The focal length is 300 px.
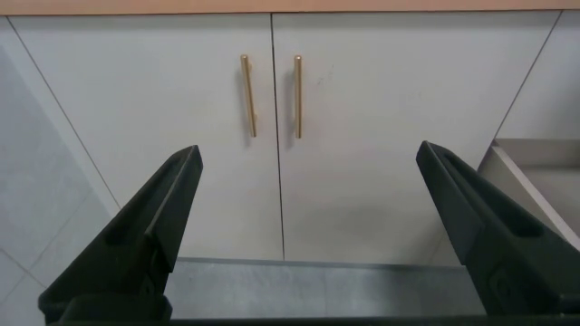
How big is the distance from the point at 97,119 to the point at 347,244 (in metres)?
0.602

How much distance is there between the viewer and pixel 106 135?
0.527 meters

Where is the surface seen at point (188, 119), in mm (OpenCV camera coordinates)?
(-171, -80, 506)

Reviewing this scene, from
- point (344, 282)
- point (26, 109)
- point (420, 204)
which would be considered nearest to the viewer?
point (26, 109)

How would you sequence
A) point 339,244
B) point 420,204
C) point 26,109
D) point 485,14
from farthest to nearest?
point 339,244, point 420,204, point 26,109, point 485,14

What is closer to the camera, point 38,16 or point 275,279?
point 38,16

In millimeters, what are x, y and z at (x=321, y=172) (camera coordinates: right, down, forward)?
(66, 13, 592)

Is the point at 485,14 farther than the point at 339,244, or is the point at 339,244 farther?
the point at 339,244

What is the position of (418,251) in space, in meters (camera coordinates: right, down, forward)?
(0.338, 0.222, 0.768)

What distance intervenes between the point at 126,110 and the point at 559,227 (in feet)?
2.246

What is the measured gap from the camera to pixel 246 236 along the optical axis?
728mm

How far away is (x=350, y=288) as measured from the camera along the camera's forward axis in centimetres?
84.9

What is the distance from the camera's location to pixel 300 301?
0.824 meters

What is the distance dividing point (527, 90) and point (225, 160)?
526 mm

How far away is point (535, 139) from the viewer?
1.766 feet

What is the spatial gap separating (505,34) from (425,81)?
0.115 m

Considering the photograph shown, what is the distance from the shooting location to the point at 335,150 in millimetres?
555

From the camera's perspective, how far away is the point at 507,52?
0.430 m

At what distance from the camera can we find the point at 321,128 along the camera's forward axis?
0.520m

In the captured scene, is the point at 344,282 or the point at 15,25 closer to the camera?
the point at 15,25

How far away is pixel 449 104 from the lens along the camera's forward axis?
0.490m

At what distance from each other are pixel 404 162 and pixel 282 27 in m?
0.341

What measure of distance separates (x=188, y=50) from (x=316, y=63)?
7.34 inches
